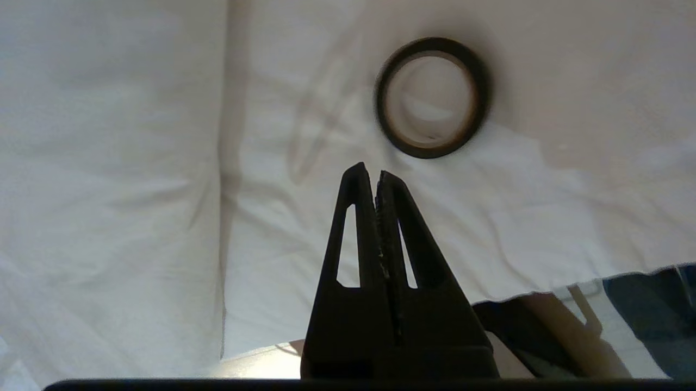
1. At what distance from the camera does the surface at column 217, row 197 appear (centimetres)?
25.6 cm, roughly.
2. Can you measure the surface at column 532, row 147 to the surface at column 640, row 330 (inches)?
Estimated: 26.0 in.
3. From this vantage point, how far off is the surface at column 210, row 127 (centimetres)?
The surface at column 210, row 127 sits about 20.9 cm away.
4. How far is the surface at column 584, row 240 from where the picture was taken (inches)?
I'd say 6.9 in.
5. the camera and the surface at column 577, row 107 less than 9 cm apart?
no
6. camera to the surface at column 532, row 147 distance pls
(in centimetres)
The surface at column 532, row 147 sits about 16.9 cm away.
